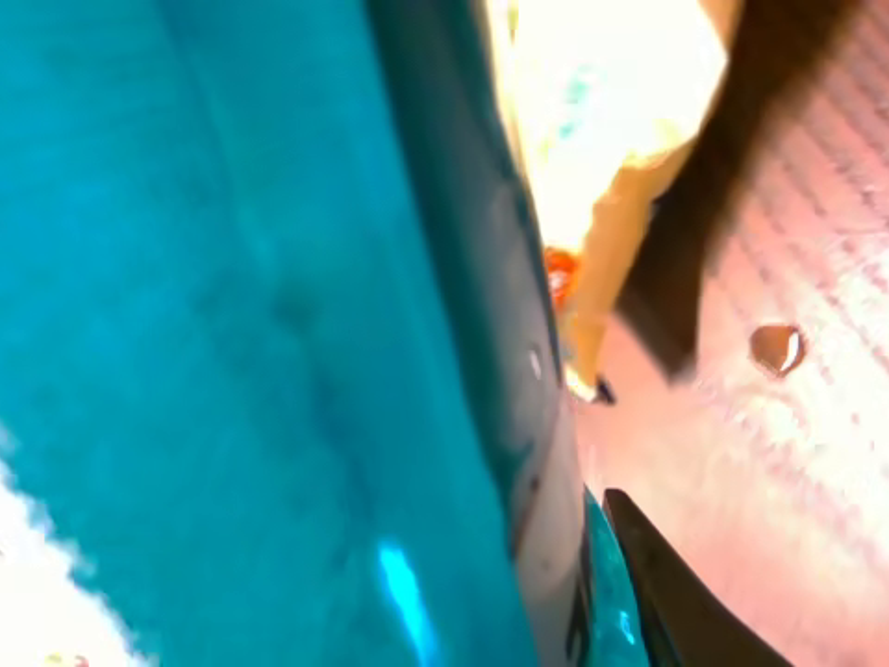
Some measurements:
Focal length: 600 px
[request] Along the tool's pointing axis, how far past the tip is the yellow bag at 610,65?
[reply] About 0.056 meters.
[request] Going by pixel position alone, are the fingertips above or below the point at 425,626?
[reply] Above.
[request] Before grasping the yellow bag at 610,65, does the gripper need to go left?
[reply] No
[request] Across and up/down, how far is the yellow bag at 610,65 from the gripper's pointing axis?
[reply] Right by 0.030 meters / up by 0.070 meters.
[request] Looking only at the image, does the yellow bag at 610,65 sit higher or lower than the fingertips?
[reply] Higher.
